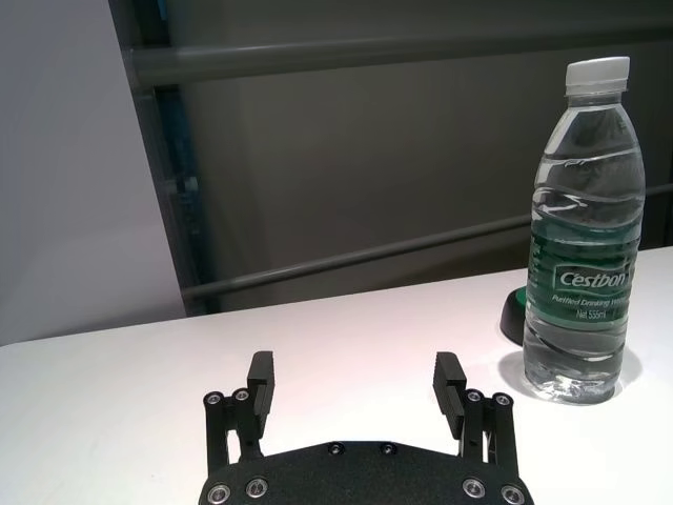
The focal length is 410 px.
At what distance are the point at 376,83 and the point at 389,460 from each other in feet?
2.80

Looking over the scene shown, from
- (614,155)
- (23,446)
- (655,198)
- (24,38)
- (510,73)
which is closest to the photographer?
(614,155)

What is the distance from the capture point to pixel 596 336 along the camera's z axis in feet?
0.89

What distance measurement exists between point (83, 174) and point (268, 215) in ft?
1.50

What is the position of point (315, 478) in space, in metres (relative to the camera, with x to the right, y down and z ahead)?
(-0.004, 0.053, 0.096)

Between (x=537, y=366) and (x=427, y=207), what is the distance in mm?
691

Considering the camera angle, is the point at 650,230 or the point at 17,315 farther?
the point at 650,230

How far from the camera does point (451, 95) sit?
89.7 cm

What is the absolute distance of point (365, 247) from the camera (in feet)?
3.12

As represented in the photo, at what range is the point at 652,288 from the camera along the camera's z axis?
0.44 meters

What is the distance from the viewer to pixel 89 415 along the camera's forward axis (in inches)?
13.29

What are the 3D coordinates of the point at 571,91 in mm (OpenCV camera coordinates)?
(145, -98, 248)

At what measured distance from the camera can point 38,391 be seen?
37.8 cm

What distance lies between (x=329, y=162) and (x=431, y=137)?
239 millimetres

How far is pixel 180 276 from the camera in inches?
21.36

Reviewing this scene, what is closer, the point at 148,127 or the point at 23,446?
the point at 23,446

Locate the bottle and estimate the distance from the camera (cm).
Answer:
(584, 237), 25.5 cm

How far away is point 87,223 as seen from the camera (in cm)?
45.9
